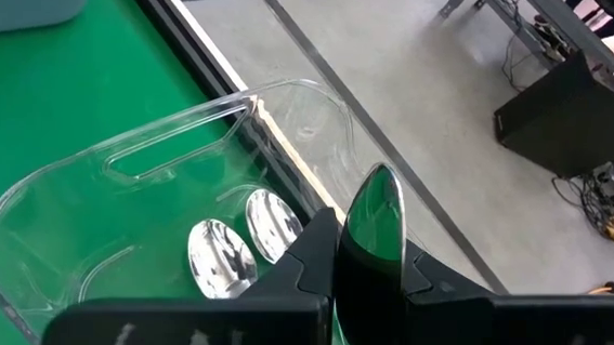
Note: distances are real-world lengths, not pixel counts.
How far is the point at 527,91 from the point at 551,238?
2.708 ft

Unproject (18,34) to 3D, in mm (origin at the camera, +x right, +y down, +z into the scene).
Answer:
(-208, -100, 255)

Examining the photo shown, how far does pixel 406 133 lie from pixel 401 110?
138 mm

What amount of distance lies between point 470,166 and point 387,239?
6.393 feet

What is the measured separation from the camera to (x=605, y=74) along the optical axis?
5.460 feet

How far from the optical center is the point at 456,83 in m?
2.143

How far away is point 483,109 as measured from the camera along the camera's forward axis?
2.137 meters

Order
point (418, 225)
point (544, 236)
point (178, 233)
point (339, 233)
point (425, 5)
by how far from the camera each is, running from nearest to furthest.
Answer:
1. point (339, 233)
2. point (178, 233)
3. point (418, 225)
4. point (544, 236)
5. point (425, 5)

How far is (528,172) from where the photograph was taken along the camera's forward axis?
203.6 centimetres

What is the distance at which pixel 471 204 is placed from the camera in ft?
5.555

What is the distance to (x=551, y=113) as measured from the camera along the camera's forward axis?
5.802ft

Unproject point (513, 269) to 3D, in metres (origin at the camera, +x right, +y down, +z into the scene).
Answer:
(0.965, 0.454, 1.611)

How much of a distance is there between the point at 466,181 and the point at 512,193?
34.2cm

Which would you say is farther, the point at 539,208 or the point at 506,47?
the point at 506,47

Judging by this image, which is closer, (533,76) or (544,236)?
(544,236)

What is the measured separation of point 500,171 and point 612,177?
1.003 metres

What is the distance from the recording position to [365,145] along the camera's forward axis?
1.574 meters

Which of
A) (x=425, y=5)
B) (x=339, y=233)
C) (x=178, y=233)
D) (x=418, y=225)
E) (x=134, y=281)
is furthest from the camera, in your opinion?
(x=425, y=5)

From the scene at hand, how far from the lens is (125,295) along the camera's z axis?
0.210 meters

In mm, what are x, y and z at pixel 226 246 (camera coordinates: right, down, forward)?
(-51, 47, 227)

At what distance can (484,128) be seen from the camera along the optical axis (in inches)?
80.63

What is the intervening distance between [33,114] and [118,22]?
109 mm

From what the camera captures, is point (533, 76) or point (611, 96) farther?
point (533, 76)
